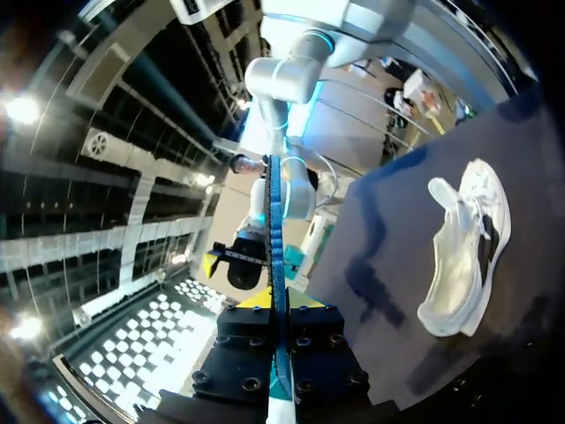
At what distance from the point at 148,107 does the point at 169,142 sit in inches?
49.59

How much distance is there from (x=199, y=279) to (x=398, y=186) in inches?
115.16

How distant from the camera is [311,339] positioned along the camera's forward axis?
6.6 centimetres

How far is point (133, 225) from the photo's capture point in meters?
3.821

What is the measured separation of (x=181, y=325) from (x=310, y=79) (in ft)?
24.922

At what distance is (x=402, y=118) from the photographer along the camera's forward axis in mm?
1833

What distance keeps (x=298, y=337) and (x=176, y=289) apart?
781.8 cm

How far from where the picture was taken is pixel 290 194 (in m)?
0.496

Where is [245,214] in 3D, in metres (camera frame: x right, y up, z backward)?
(-0.454, 0.028, -2.406)

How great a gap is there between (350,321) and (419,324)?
26.7 centimetres

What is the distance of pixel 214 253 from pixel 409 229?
46.3 cm

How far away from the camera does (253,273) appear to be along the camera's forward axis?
35.1cm

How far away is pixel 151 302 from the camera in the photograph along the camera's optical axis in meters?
5.152

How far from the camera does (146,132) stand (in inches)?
125.95

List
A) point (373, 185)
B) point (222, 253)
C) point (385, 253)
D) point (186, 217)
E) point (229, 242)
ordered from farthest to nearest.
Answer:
point (186, 217) > point (229, 242) > point (373, 185) > point (385, 253) > point (222, 253)

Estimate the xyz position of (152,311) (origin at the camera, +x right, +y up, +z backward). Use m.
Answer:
(-4.695, -3.471, -4.972)

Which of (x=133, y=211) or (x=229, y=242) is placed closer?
(x=229, y=242)

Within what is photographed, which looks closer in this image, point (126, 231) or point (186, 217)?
point (126, 231)

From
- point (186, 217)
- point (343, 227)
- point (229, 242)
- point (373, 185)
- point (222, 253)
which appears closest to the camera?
point (222, 253)

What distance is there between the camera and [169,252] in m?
5.808

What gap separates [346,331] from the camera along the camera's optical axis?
0.464 meters

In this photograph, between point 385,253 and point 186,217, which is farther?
point 186,217

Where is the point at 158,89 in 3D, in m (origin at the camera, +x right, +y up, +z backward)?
(-2.694, 2.792, -2.729)
